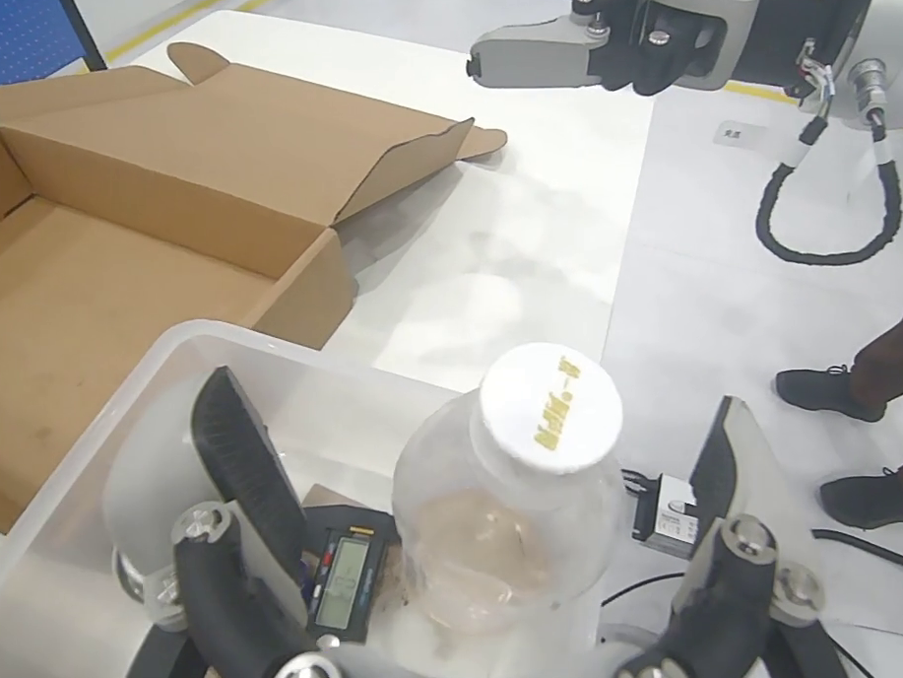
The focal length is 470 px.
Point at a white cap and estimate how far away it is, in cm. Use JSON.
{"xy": [552, 409], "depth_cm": 9.2}
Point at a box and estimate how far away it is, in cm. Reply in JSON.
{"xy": [123, 203], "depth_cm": 35.0}
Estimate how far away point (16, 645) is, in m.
0.152
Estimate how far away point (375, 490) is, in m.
0.268
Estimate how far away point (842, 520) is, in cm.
98.5
